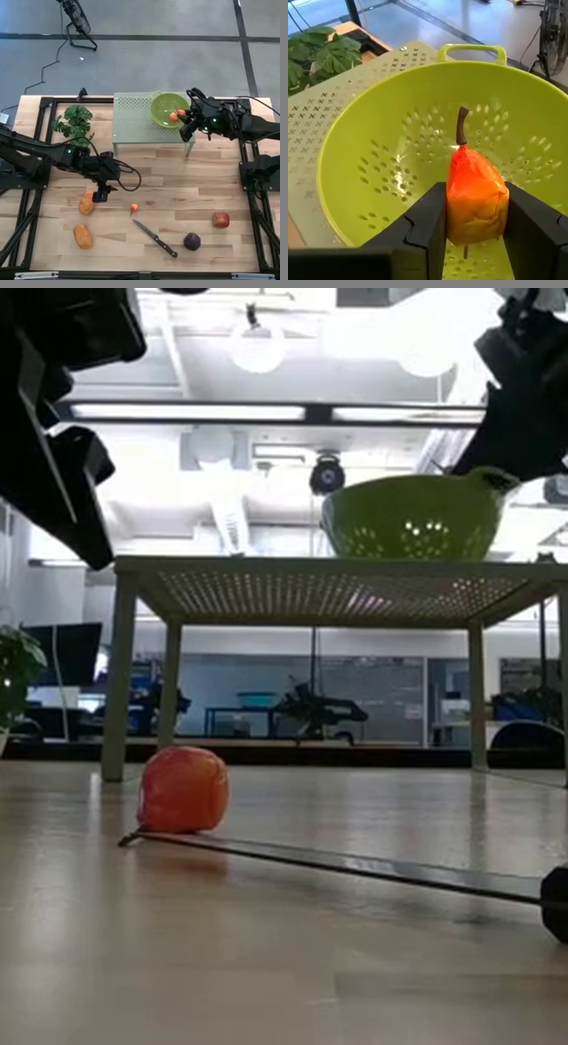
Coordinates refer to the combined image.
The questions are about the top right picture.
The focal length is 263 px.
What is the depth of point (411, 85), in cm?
18.8
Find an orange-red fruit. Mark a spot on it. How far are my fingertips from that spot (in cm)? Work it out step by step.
Where the fingertips would meet: pixel (477, 191), depth: about 10.9 cm
Orange-red fruit: pixel (472, 195), depth: about 8.9 cm
Ahead = object depth - fingertip depth = 8.9 - 10.9 = -2.0 cm
Right of the fingertips: about -0.4 cm
Down from the fingertips: about -0.2 cm
Total distance = sqrt(ahead^2 + right^2 + down^2) = sqrt((-2.0)^2 + (-0.4)^2 + (-0.2)^2) = 2.0 cm
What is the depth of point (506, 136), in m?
0.196
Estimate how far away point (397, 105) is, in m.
0.186
